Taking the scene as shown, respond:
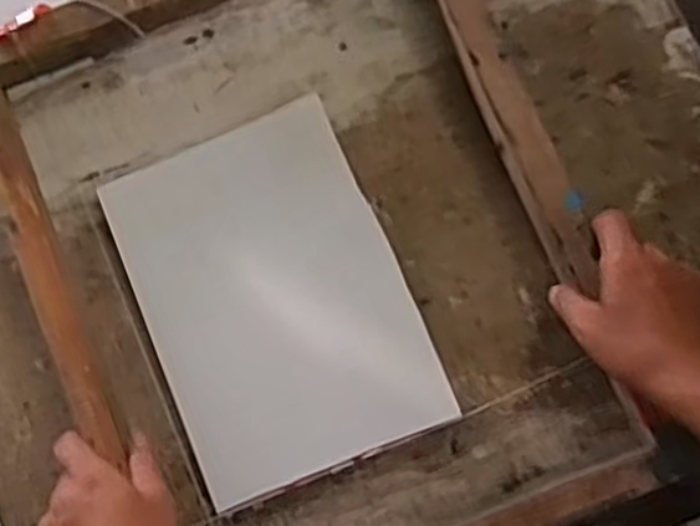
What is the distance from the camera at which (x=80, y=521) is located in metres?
0.59

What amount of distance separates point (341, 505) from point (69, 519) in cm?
19.5

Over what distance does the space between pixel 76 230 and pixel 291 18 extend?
0.804ft

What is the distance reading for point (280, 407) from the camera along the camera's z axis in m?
0.70

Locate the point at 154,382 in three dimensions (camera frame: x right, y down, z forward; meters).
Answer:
(-0.148, 0.090, 0.697)

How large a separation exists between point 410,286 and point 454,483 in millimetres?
150

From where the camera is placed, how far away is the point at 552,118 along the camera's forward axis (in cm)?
74.8

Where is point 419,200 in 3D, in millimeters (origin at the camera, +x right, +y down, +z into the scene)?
(54, -48, 731)

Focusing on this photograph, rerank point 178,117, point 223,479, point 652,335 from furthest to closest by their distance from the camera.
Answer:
point 178,117 → point 223,479 → point 652,335

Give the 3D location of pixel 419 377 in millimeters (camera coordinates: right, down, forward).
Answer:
(51, 86, 698)

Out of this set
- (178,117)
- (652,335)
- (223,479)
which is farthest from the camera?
(178,117)

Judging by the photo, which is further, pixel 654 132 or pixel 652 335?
pixel 654 132

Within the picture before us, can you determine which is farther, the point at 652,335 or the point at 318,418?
the point at 318,418

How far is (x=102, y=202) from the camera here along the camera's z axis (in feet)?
2.36

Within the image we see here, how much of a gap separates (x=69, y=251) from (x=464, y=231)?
309 millimetres

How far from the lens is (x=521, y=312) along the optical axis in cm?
71.8

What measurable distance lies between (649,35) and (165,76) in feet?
1.28

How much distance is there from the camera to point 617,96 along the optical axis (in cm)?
75.1

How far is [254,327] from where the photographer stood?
2.313 ft

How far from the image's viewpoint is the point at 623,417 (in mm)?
688

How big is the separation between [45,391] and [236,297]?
0.545ft

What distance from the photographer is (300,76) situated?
0.76 meters
